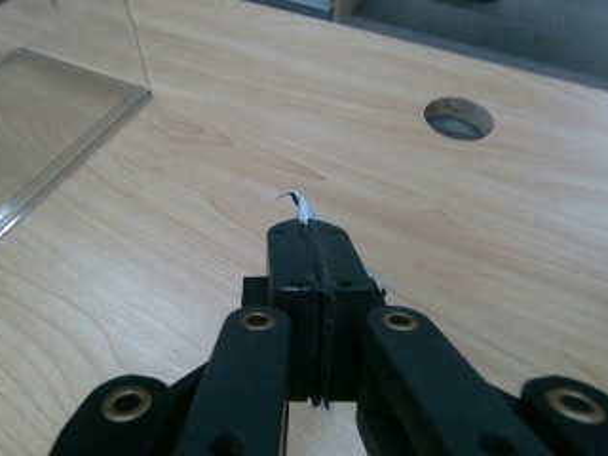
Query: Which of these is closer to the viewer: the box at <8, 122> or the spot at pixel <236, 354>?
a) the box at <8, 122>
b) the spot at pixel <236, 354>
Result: b
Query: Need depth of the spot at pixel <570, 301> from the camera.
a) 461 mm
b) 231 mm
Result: b
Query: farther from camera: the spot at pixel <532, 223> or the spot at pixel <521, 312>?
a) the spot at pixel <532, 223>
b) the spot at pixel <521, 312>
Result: a
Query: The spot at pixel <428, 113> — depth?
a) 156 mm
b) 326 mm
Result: b
